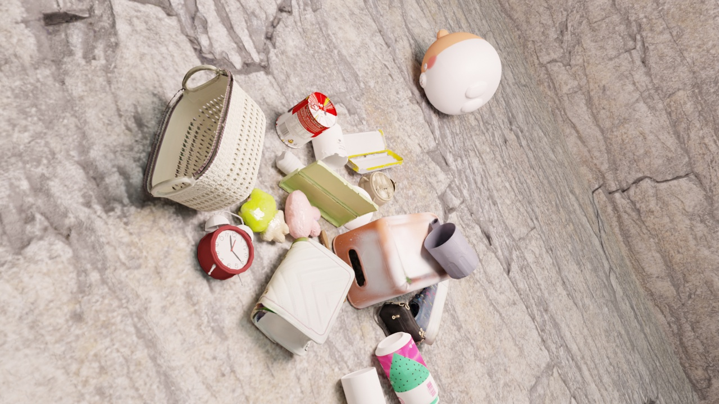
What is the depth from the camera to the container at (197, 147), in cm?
91.3
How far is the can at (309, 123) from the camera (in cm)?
116.8
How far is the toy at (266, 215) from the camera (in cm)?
103.2
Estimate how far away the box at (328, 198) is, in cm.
112.5
